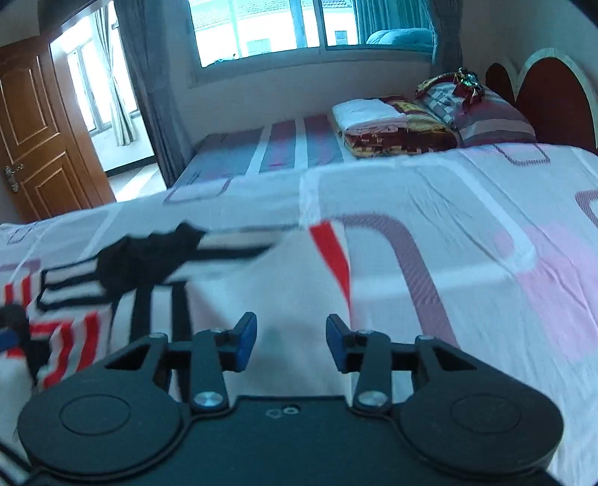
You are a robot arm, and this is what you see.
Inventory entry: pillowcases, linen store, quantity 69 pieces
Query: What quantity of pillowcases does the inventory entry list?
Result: The entry lists 69 pieces.
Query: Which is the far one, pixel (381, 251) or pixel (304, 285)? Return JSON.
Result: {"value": "pixel (381, 251)"}
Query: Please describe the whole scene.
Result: A black two-fingered gripper is held over a bed with a pale patterned cover, where a piece of clothing with red, black and white stripes is lying. Behind it is another bed with a striped cover and a stack of folded bedding and pillows beneath a window. A brown door stands open on the left, and grey curtains hang beside the window.
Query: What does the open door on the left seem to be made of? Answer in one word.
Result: Wood
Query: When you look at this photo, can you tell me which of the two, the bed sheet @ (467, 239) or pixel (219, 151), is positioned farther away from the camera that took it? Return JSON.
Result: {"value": "pixel (219, 151)"}
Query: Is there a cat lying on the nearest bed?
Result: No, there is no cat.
